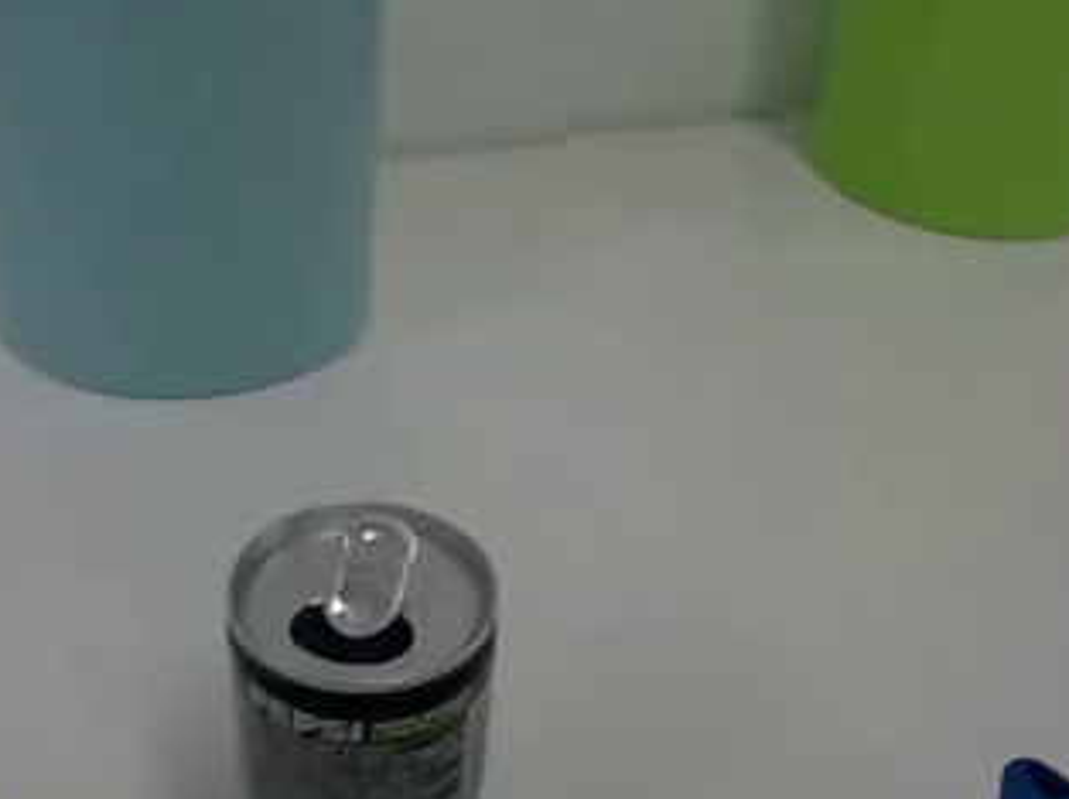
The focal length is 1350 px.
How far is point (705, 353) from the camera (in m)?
0.536
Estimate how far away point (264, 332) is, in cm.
48.0
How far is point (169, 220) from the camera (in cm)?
44.0
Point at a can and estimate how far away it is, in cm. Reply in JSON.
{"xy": [363, 752], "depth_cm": 24.4}
